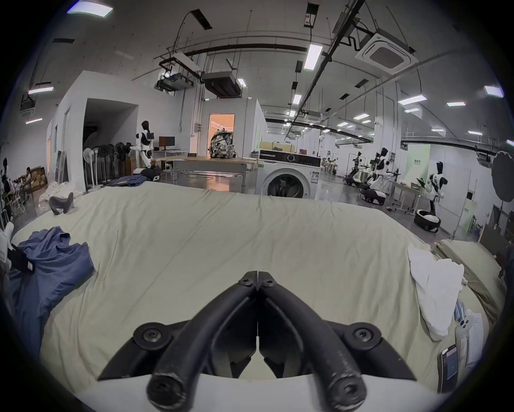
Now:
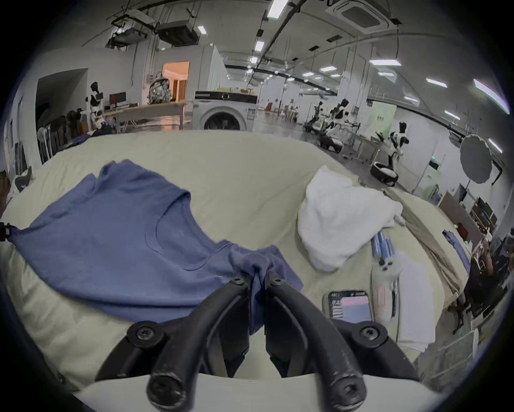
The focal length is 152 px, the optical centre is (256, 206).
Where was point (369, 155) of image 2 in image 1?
[410, 202]
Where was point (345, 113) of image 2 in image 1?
[386, 163]
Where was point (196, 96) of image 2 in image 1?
[261, 156]
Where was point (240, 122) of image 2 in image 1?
[304, 185]
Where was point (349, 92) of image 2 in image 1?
[384, 139]
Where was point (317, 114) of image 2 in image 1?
[356, 165]
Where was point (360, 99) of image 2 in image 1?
[395, 144]
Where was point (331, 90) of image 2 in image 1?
[364, 137]
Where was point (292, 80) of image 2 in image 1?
[328, 131]
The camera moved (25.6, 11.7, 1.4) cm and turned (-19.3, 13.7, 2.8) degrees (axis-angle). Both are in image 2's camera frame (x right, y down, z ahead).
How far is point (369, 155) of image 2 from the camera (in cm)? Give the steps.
In image 1: (410, 202)
Lens distortion: too large to triangulate
Depth by eye ≈ 401.2 cm
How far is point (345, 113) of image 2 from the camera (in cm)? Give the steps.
In image 1: (386, 163)
Lens distortion: too large to triangulate
Depth by eye ≈ 305.4 cm
